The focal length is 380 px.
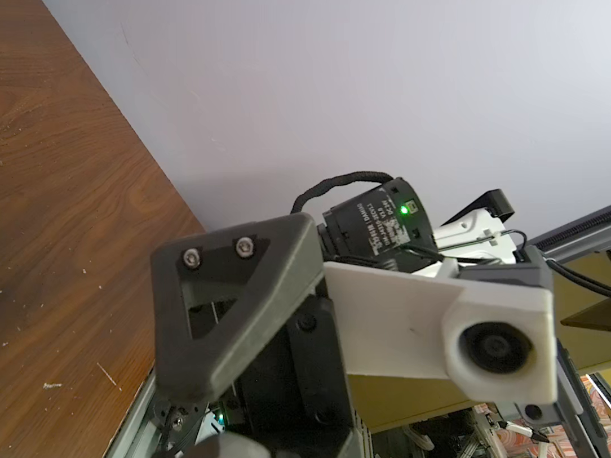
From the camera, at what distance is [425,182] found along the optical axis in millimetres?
647

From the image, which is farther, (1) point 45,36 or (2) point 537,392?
(1) point 45,36

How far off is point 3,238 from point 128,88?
14.55 inches

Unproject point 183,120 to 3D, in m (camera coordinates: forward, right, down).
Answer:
(0.615, -0.208, -0.169)

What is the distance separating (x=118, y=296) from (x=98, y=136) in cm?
24.0

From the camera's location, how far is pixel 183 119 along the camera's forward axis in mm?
614

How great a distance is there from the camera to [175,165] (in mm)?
644

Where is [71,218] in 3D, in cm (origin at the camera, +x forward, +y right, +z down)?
(39.2, -26.9, -1.1)

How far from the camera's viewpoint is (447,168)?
0.638 meters

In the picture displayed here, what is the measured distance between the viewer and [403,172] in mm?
641

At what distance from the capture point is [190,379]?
86mm

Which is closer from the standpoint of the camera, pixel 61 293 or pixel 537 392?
pixel 537 392

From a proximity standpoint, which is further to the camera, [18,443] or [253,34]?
[253,34]

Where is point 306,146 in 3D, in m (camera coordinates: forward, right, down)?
(0.629, -0.005, -0.122)

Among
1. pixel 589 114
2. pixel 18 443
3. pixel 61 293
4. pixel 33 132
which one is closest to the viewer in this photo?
pixel 18 443

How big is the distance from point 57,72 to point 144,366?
408mm

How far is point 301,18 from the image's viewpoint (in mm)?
563

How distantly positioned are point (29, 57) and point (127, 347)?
384mm

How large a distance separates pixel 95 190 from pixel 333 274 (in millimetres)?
408

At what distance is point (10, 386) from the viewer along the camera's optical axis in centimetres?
25.6

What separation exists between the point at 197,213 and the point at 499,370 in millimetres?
596

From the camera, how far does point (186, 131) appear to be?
62.2cm

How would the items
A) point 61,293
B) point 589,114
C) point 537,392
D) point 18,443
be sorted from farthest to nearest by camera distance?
point 589,114 → point 61,293 → point 18,443 → point 537,392
